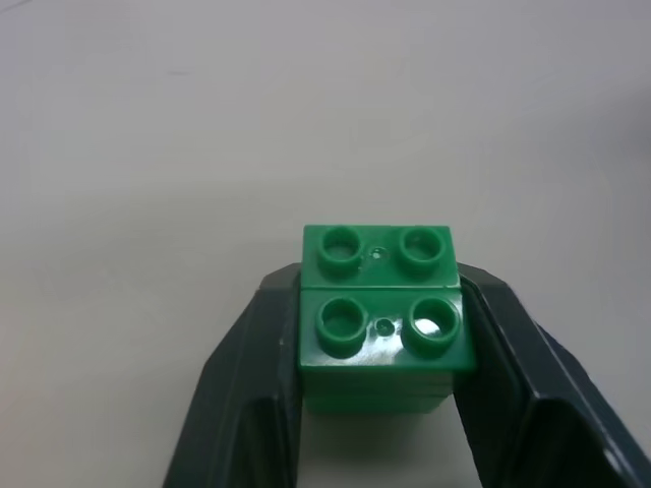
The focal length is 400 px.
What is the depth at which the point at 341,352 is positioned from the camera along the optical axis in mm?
69

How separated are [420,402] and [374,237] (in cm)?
3.7

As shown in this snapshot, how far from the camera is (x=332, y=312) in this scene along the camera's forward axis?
7.4 centimetres

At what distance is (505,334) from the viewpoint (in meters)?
0.065

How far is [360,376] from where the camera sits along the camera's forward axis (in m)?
0.072

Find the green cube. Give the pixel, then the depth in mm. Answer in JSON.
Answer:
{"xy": [385, 321], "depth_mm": 74}

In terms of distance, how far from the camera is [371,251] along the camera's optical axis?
8.2 cm

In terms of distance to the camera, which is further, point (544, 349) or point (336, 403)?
point (336, 403)

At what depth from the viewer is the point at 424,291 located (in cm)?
7.7

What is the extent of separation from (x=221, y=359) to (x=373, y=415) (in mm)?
43

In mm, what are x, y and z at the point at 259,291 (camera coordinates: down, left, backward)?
(9, 13, -77)

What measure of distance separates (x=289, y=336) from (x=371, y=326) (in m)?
0.015

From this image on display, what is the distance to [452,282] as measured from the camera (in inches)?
3.05

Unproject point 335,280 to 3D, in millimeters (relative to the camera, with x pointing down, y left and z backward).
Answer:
(7, -2, -79)

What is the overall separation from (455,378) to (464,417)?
10 millimetres

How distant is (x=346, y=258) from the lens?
77 millimetres
